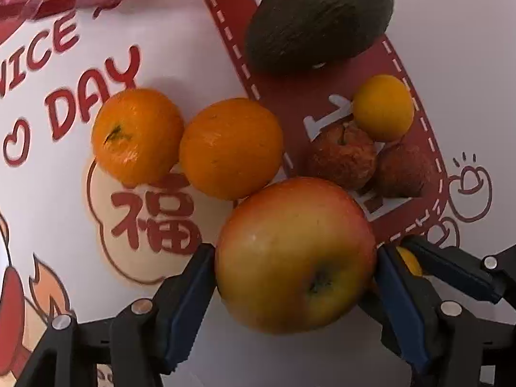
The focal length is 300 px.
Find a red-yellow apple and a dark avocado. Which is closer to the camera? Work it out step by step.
Red-yellow apple: pixel (295, 257), depth ~ 8.9 cm
Dark avocado: pixel (327, 11), depth ~ 11.2 cm
Depths: 8.9 < 11.2
Closer: red-yellow apple
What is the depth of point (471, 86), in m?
0.176
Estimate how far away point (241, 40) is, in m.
0.151
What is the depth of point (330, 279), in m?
0.098
